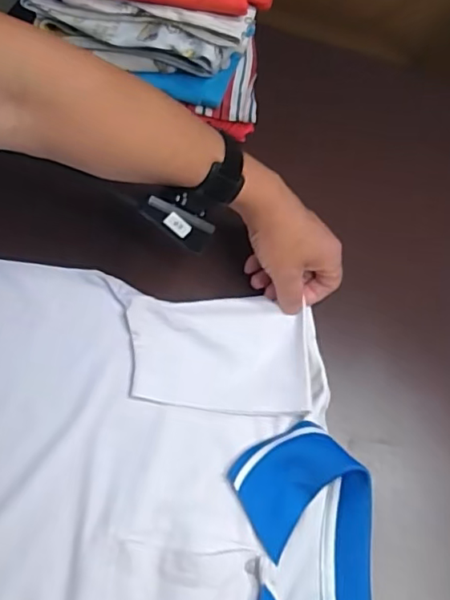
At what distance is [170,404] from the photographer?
0.536 meters

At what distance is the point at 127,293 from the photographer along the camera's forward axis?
55.8cm

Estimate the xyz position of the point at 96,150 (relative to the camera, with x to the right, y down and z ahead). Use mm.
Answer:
(-94, -110, 378)

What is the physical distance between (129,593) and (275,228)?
12.05 inches

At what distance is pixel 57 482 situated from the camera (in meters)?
0.495

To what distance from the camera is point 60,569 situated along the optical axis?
477 mm

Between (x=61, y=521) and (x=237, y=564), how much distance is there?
5.66 inches

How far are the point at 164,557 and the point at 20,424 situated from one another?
159 mm

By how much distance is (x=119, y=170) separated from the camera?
409 millimetres

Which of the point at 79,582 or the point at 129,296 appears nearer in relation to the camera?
the point at 79,582

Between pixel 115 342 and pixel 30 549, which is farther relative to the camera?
pixel 115 342

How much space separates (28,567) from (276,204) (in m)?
0.346

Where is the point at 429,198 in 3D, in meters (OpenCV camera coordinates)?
(0.288, -0.150, 0.784)

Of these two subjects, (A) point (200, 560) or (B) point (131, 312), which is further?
(B) point (131, 312)

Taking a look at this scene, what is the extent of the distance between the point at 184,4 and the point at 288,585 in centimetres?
50.7

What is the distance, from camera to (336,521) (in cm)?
51.4

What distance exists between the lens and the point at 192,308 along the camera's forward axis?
563 mm

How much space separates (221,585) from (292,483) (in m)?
0.092

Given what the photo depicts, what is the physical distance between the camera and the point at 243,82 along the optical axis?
2.040 feet

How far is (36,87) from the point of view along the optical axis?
0.320 m

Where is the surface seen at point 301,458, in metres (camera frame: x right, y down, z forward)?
(0.062, 0.125, 0.517)
